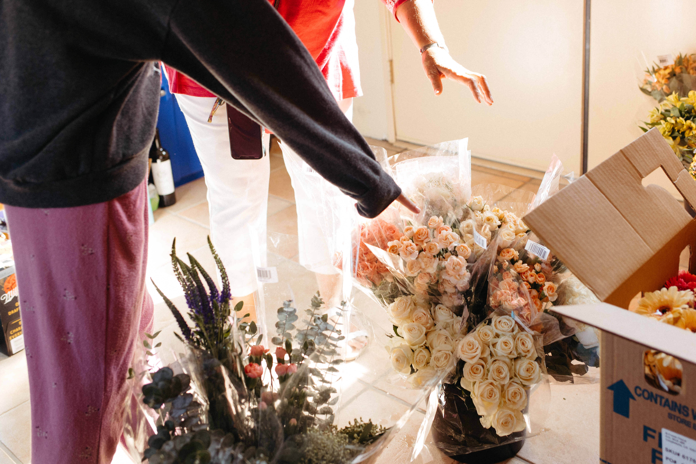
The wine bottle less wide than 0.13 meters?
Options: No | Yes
Yes
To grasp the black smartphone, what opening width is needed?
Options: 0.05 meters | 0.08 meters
0.08 meters
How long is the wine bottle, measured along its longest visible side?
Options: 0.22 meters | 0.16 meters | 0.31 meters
0.31 meters
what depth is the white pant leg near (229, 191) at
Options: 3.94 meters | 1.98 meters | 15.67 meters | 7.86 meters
1.98 meters
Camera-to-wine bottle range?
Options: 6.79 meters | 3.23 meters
3.23 meters
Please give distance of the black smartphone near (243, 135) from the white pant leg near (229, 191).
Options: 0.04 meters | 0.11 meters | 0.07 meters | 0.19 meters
0.19 meters
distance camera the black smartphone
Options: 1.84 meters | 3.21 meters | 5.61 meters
1.84 meters
